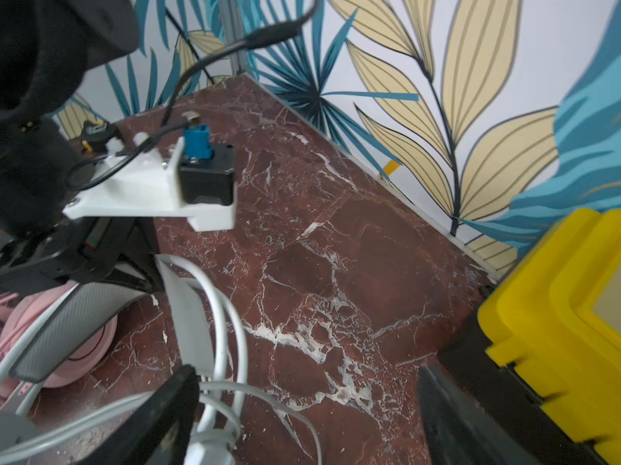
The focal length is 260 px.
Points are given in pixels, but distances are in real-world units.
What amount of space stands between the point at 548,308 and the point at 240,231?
36.6 centimetres

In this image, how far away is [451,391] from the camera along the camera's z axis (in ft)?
0.26

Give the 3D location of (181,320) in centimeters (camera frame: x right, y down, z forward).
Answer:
(-8.6, 5.5, 17.5)

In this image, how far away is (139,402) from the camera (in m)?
0.16

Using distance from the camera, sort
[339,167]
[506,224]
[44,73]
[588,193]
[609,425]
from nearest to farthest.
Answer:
[44,73], [609,425], [588,193], [506,224], [339,167]

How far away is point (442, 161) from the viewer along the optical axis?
40.5 centimetres

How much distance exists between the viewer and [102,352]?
0.30 meters

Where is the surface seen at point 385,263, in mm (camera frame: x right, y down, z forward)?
(113, 43, 399)

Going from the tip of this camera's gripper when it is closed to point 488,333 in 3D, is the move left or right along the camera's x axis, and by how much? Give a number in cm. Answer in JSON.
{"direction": "right", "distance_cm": 14.6}

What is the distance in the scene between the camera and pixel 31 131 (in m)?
0.13

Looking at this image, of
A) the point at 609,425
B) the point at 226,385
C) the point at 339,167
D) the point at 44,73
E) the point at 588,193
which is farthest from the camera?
the point at 339,167

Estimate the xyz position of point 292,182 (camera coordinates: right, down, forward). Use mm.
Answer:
(-35, -86, 480)

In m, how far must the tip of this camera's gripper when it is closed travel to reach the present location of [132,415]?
0.05

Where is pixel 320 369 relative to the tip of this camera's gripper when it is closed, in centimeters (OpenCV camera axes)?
(1.4, 10.6, 22.5)

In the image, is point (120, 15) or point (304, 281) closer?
point (120, 15)

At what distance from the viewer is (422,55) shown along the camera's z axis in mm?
353

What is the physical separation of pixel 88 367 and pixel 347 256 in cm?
34.0

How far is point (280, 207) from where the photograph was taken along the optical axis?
0.45m

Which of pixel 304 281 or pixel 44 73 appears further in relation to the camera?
pixel 304 281

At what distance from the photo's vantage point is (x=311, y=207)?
450 millimetres

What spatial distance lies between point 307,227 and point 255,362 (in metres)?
0.20

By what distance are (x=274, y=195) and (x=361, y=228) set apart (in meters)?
0.16

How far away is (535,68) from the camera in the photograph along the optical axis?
27.5cm

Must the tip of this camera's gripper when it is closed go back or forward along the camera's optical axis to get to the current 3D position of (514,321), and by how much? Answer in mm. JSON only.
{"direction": "forward", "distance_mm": 103}

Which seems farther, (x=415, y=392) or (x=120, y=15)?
(x=415, y=392)

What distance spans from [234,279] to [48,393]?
0.762 ft

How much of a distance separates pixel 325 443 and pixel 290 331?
116 mm
